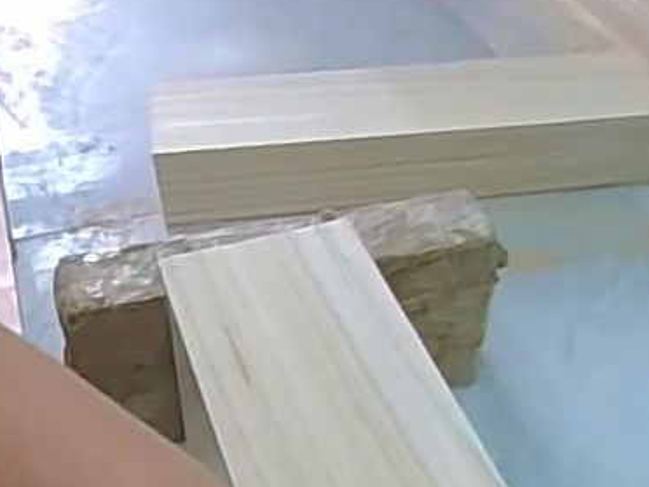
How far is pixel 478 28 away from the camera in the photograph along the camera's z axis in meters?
0.885

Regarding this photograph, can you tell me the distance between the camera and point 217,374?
38.3cm

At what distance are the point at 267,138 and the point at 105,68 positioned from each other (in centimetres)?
24.9

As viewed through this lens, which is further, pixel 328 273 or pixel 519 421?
pixel 519 421

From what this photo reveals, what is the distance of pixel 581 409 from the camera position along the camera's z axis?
531 mm

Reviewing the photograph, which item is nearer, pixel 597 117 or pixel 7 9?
pixel 597 117

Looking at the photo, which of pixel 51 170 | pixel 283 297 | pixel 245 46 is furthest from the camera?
pixel 245 46

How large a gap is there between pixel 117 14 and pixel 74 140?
18.5 cm

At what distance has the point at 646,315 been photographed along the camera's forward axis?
589 millimetres

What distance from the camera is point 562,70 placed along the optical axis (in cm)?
69.7

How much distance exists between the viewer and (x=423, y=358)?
38.3 centimetres

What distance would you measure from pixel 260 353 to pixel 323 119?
0.288 metres

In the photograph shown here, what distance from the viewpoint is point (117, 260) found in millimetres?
472

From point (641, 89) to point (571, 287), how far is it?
5.96 inches

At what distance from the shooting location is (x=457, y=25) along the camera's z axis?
89.0cm

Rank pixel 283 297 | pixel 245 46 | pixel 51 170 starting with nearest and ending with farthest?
pixel 283 297
pixel 51 170
pixel 245 46

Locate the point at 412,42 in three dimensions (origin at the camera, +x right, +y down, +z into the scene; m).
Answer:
(0.075, -0.171, 0.859)

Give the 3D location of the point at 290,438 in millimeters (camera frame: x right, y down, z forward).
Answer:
(-12, 71, 364)

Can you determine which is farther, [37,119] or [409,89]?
[37,119]

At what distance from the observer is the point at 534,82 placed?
0.684 metres

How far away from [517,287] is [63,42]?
0.469m

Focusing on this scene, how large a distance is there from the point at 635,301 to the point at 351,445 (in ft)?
0.995

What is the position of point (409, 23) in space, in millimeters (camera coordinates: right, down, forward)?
(74, -191, 877)
